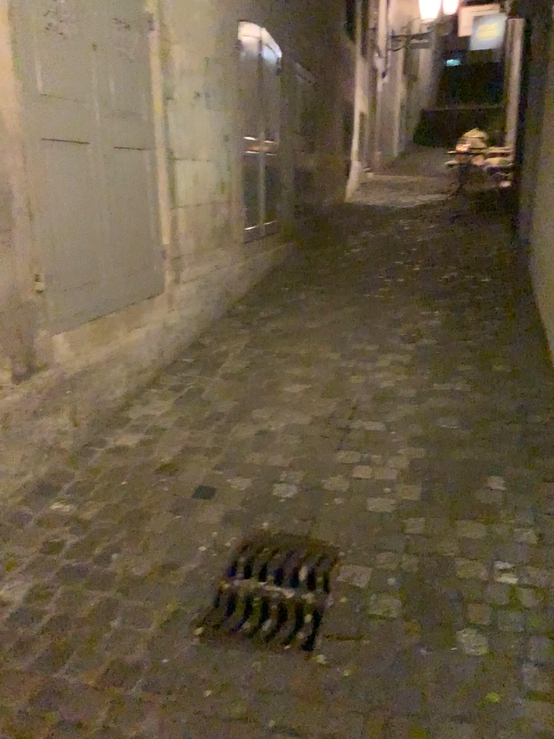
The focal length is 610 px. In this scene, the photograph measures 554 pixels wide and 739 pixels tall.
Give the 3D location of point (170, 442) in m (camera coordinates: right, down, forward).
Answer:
(-0.49, 0.38, 2.87)

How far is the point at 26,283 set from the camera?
2.41 meters

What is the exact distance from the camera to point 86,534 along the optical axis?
2.23 meters

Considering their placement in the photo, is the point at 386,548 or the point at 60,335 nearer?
the point at 386,548

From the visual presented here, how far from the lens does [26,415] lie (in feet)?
8.05

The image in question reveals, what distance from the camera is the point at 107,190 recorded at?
2.95 m

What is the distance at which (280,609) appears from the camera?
194cm

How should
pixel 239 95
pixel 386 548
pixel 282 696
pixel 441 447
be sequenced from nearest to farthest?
pixel 282 696 → pixel 386 548 → pixel 441 447 → pixel 239 95

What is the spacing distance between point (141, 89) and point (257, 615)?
2650 mm

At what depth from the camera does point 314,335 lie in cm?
421

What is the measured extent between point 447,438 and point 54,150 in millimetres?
2116

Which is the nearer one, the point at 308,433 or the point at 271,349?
the point at 308,433

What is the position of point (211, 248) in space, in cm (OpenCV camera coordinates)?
(-47, -82, 445)

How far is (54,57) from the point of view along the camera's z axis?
245 cm

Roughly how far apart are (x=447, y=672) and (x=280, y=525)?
2.75 ft

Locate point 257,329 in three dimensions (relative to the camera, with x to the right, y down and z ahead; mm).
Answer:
(-134, -227, 4312)

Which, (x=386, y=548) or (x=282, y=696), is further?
(x=386, y=548)

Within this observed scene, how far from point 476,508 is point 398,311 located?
8.11 feet

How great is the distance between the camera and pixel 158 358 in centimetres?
367

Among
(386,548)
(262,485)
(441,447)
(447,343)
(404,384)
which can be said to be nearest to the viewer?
(386,548)

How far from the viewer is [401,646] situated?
5.67 feet

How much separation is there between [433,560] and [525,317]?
2.74m

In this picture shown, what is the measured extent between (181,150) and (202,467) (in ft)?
7.02
